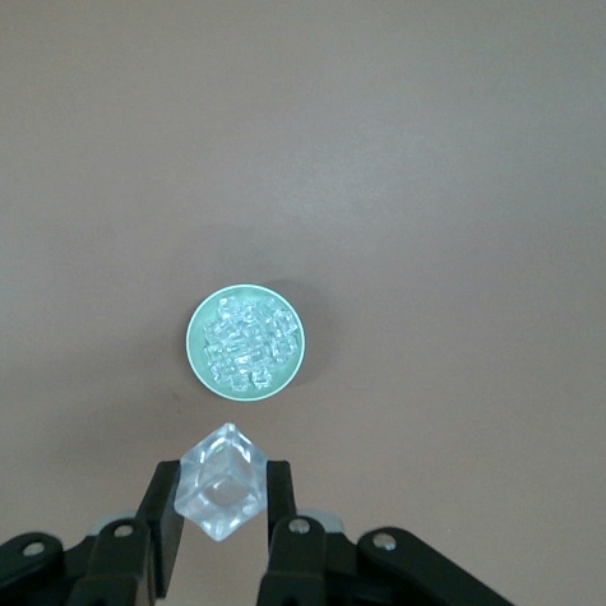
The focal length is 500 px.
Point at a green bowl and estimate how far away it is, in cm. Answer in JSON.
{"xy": [243, 339], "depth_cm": 58.0}
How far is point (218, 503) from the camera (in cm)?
15.2
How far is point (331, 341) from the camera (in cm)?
61.0
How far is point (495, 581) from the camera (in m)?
0.641
